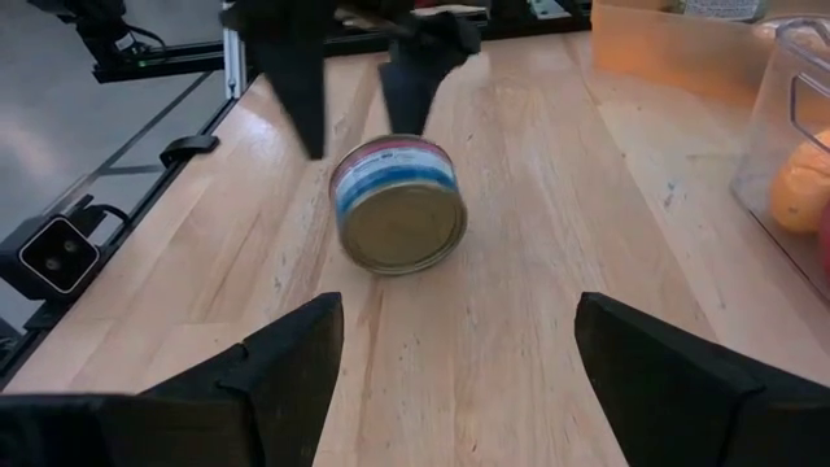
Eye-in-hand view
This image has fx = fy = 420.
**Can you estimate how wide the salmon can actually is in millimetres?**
75

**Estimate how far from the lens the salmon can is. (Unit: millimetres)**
236

